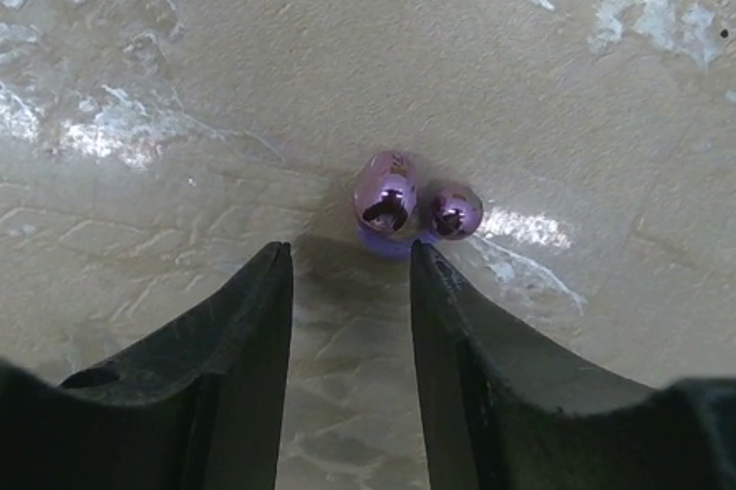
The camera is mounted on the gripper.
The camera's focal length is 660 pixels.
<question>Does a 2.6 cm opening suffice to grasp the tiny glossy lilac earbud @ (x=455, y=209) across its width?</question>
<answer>yes</answer>
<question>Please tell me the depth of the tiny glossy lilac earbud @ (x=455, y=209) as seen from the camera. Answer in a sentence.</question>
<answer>The tiny glossy lilac earbud @ (x=455, y=209) appears at a camera distance of 148 mm.</answer>
